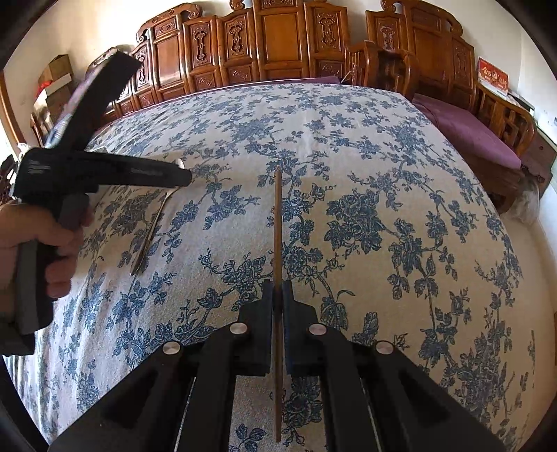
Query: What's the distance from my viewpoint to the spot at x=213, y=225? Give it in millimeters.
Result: Approximately 178 millimeters.
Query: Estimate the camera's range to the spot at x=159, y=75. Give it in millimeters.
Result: Approximately 942 millimeters.
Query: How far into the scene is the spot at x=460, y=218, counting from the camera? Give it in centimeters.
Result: Approximately 15.5 centimeters.
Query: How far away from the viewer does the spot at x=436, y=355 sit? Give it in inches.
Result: Approximately 3.7 inches.
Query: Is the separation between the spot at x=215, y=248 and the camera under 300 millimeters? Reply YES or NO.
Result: YES.
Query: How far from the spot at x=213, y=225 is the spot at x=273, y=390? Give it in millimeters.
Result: Approximately 136 millimeters.
